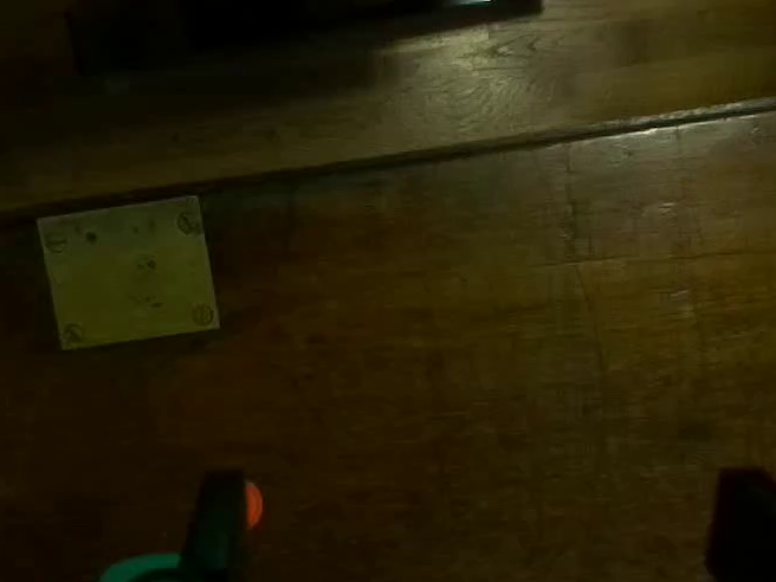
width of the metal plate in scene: 3.2 inches
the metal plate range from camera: 16.9 inches
